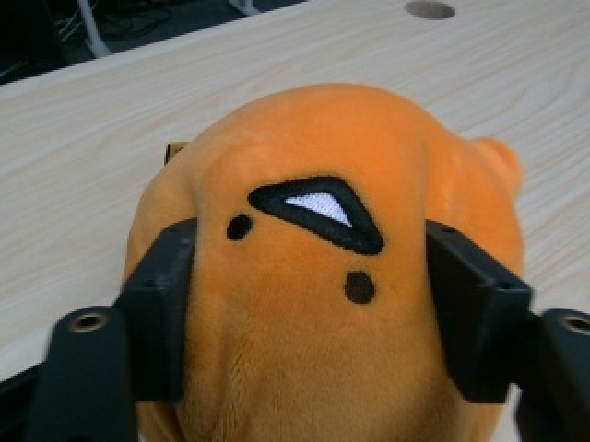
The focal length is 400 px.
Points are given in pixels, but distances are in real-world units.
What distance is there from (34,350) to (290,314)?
146mm

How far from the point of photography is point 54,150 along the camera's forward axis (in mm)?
253

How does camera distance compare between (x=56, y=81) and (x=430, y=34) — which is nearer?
(x=56, y=81)

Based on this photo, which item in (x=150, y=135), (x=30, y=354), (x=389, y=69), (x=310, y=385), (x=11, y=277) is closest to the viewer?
(x=310, y=385)

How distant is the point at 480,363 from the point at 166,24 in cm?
211.1

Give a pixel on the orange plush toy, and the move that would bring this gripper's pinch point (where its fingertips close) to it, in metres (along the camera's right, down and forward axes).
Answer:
(323, 277), offset (0.003, 0.004, -0.031)

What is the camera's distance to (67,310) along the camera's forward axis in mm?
179

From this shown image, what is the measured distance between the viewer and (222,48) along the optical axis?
13.68 inches

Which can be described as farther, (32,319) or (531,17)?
(531,17)

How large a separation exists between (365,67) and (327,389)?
30.4cm

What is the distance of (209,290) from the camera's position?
0.267 ft

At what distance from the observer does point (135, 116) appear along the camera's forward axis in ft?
0.914

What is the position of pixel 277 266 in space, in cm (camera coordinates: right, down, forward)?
(-0.4, 0.9, 8.2)

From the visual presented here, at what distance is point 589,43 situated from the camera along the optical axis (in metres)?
0.368

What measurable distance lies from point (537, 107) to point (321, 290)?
0.956ft

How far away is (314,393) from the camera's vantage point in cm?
7.7

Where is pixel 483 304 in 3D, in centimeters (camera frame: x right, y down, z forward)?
(3.3, 1.5, 7.3)

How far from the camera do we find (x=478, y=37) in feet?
1.218
